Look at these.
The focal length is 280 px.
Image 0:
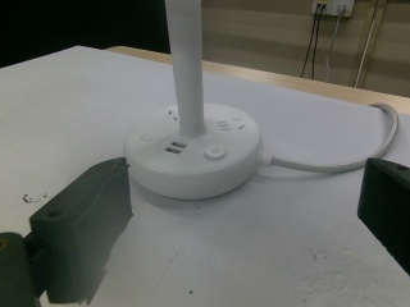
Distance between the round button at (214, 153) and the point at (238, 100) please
0.163 metres.

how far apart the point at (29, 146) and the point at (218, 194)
0.203 metres.

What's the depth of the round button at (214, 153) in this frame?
0.207 metres.

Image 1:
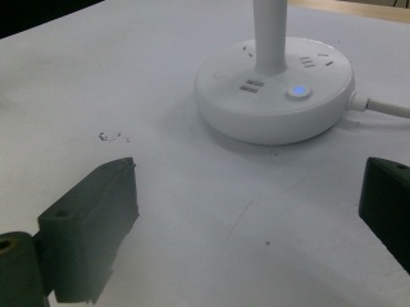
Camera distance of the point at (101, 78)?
0.302 metres.

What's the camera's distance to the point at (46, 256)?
0.064 metres.

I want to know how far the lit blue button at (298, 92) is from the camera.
0.172 metres.

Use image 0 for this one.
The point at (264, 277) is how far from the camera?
0.159 metres.

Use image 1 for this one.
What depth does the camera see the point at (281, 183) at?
0.164 metres.

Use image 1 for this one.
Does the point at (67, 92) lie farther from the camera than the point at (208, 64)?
Yep.

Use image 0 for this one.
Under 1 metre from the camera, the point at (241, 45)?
Nope.

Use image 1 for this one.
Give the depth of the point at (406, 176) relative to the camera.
0.076 metres.

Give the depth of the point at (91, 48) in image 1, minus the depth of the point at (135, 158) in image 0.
0.158 metres.

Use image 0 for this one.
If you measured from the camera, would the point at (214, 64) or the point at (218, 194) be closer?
The point at (218, 194).

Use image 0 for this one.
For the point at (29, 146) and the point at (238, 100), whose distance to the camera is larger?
The point at (238, 100).

